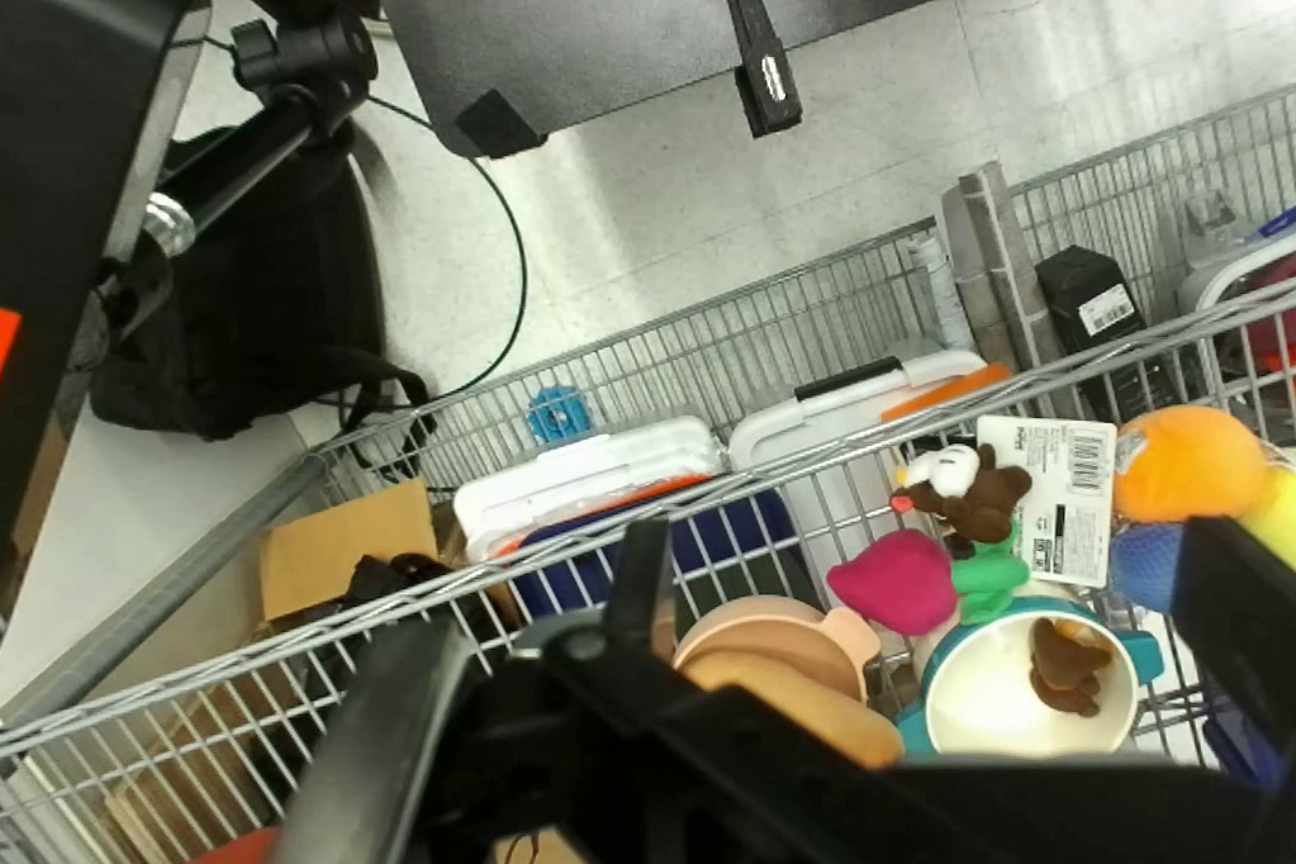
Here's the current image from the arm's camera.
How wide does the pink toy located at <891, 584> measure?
roughly 6 cm
